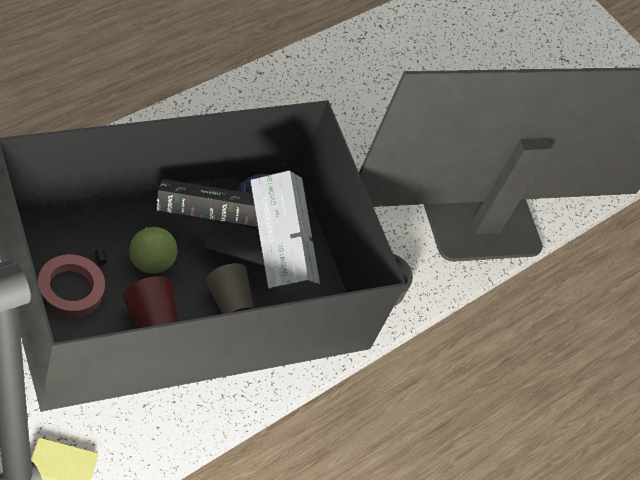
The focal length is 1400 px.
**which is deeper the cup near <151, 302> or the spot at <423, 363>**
the spot at <423, 363>

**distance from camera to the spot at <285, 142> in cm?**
260 centimetres

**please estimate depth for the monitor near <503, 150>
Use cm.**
254 centimetres

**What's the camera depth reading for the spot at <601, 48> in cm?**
312 centimetres

